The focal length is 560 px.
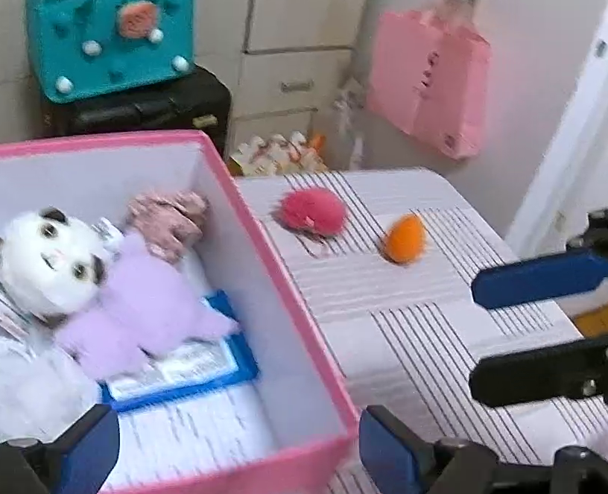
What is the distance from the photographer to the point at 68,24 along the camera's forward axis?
0.811 metres

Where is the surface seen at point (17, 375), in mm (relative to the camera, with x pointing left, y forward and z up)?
(167, 290, -75)

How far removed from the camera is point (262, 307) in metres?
0.362

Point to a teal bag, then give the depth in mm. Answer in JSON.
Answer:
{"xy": [109, 35], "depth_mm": 875}

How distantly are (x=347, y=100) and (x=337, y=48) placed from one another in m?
0.145

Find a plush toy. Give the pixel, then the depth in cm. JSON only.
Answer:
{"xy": [54, 266], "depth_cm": 31.3}

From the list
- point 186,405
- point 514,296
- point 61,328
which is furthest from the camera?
point 186,405

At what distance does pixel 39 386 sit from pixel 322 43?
4.173ft

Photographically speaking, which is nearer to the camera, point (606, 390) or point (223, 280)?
point (606, 390)

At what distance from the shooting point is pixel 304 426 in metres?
0.314

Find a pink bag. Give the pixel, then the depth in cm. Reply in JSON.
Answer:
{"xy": [430, 83], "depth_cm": 117.0}

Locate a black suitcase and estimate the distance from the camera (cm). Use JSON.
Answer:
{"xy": [147, 106], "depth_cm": 96.6}

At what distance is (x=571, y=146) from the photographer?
103.6 centimetres

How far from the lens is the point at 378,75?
1.279m

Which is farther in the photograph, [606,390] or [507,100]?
[507,100]

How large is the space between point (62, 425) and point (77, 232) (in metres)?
0.123

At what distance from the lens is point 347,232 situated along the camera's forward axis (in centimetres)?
56.9

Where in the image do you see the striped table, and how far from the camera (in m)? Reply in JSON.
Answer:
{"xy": [415, 348], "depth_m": 0.464}

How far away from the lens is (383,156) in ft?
4.683

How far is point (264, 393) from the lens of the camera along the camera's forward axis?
14.69 inches

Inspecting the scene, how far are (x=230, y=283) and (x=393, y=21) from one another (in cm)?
99.6

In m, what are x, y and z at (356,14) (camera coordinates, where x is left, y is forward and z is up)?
(-0.151, 1.386, 0.616)

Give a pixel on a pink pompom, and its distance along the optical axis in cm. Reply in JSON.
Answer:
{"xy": [311, 210], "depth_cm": 52.9}
